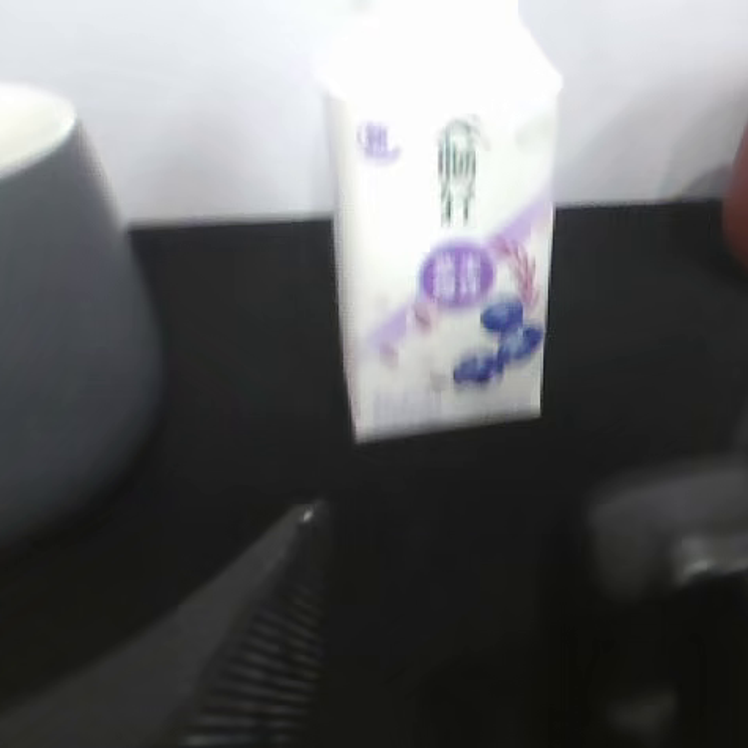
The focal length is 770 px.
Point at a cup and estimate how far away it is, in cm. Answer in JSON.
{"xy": [65, 323], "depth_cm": 16.1}
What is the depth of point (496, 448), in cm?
20.3
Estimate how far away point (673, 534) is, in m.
0.093
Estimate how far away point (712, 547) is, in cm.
9.2
